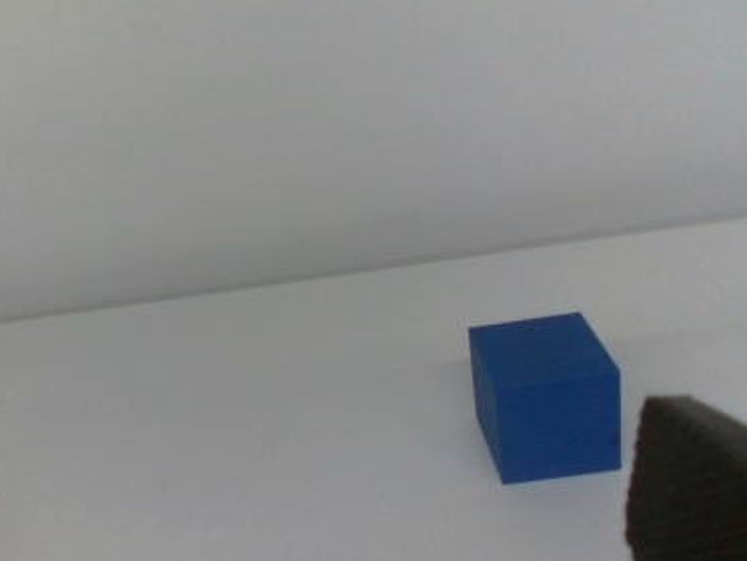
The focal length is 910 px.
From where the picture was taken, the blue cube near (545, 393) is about 37.0 centimetres away.
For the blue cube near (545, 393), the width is 5.9 centimetres.
